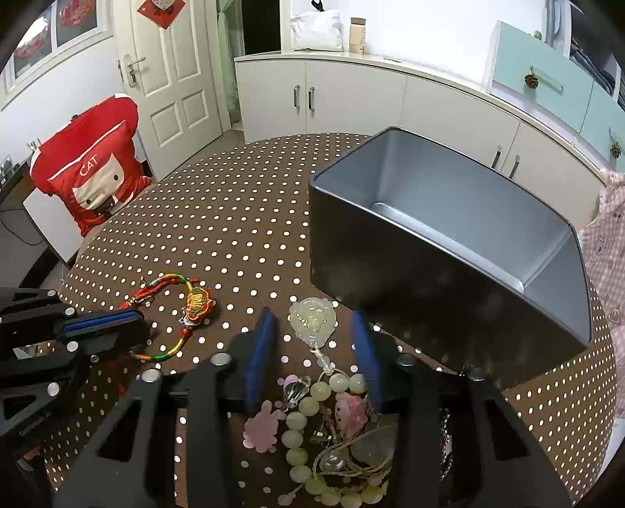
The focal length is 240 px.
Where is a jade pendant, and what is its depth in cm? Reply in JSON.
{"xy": [315, 323], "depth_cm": 12.2}
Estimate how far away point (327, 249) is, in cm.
10.8
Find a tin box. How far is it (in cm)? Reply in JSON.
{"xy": [429, 296], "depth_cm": 8.4}
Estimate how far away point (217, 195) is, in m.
0.20
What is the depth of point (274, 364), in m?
0.11
